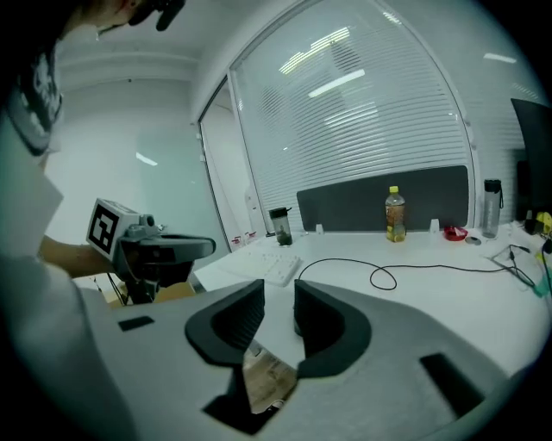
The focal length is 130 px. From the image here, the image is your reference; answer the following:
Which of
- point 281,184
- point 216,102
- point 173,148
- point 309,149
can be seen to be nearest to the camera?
point 309,149

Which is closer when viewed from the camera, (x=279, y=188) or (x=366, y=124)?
(x=366, y=124)

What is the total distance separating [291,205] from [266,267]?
0.47m

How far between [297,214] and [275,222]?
205mm

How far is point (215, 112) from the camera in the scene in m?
1.91

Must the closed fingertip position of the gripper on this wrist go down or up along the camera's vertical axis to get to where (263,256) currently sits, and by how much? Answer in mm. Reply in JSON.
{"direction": "down", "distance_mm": 113}

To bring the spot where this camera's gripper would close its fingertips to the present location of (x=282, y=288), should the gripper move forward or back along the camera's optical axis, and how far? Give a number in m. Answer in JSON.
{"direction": "forward", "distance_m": 0.246}

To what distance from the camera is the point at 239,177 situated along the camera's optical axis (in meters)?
2.24

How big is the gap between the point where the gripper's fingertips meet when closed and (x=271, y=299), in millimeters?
271

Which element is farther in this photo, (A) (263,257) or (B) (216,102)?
(B) (216,102)

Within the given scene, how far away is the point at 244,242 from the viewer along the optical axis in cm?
202.0

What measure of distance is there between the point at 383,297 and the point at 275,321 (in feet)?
0.81

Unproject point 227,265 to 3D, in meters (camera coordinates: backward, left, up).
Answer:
(-0.549, 0.226, -0.225)

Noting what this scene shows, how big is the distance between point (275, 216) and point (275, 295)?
38.2 centimetres

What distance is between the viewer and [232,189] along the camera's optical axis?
214.3cm

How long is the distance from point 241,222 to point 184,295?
140.3cm

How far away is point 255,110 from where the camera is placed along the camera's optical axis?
2.593ft

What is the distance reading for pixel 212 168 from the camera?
175.3cm

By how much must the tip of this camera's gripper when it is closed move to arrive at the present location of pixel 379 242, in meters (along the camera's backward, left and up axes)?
(-0.327, -0.411, -0.051)

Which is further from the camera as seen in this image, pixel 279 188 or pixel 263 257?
pixel 279 188

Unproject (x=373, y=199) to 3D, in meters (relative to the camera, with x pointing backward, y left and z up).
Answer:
(-0.479, -0.413, 0.072)

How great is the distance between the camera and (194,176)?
58.66 inches

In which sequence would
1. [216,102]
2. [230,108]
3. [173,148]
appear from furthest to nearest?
[230,108] > [216,102] > [173,148]

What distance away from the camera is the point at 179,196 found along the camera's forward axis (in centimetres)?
137.7

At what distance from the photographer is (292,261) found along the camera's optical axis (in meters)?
0.43

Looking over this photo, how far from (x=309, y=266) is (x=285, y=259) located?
8.5cm

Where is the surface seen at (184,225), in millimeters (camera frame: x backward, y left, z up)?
(-1399, 1141, -110)
